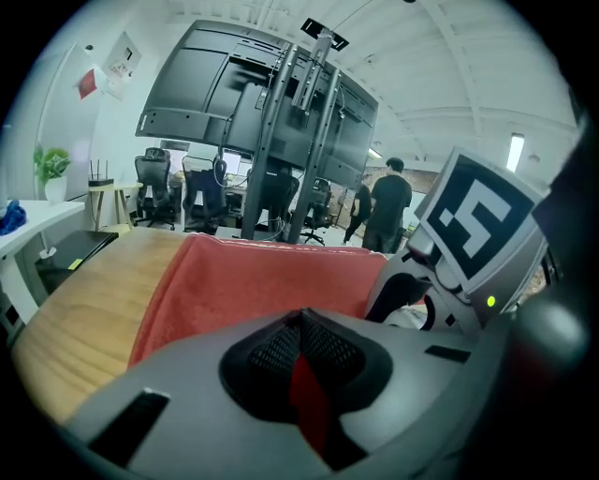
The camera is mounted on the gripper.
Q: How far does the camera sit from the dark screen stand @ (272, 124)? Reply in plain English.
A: Along the camera's viewing axis, the dark screen stand @ (272, 124) is 413 millimetres out.
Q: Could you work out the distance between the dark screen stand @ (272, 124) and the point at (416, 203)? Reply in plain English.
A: The segment joining the dark screen stand @ (272, 124) and the point at (416, 203) has a length of 3687 millimetres.
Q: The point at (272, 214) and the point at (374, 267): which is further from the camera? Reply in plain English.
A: Of the point at (272, 214) and the point at (374, 267), the more distant from the viewpoint is the point at (272, 214).
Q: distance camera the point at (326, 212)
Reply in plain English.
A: In camera coordinates, the point at (326, 212) has a depth of 2594 millimetres.
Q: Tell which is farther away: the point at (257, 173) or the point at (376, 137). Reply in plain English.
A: Ranking the point at (257, 173) and the point at (376, 137) by depth, the farther comes out as the point at (376, 137).
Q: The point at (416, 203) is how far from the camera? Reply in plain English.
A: The camera sees the point at (416, 203) at a depth of 2736 millimetres.
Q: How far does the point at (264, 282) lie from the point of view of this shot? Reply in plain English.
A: From the look of it, the point at (264, 282) is 222 millimetres from the camera.
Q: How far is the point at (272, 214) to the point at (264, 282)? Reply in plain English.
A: The direct distance between the point at (272, 214) and the point at (264, 282) works out to 1272 millimetres.
